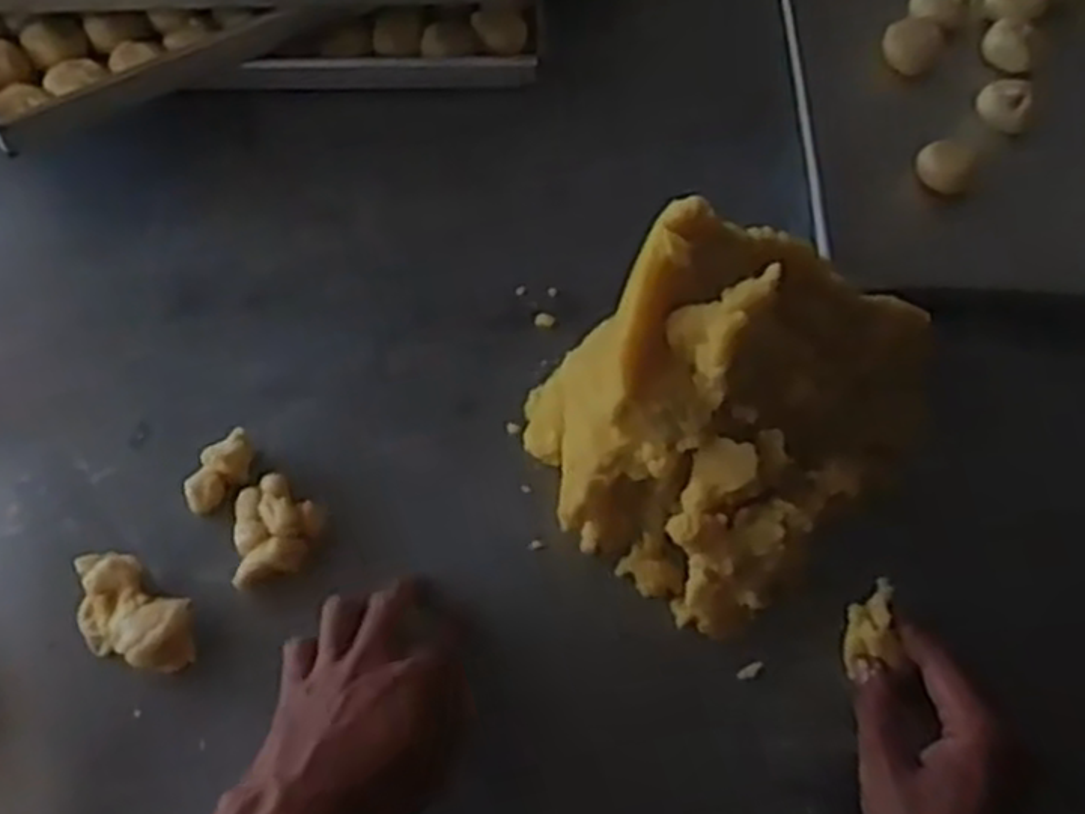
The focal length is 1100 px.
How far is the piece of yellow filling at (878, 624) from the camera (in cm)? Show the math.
Endpoints: (879, 578), (896, 670)
Actual size ≈ 4.7 cm
Apparent size = √((896 - 879)² + (670 - 578)²) = 94 px
Distance from the camera = focal length × actual size / apparent size = 1100 × 4.7 / 94 = 55.0 cm
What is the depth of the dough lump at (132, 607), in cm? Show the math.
Endpoints: (76, 613), (193, 614)
Actual size ≈ 6.2 cm
Apparent size = √((193 - 76)² + (614 - 613)²) = 117 px
Distance from the camera = focal length × actual size / apparent size = 1100 × 6.2 / 117 = 58.3 cm
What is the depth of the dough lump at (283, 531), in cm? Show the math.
Endpoints: (273, 472), (273, 577)
Actual size ≈ 5.9 cm
Apparent size = 577 - 472 = 105 px
Distance from the camera = focal length × actual size / apparent size = 1100 × 5.9 / 105 = 61.8 cm
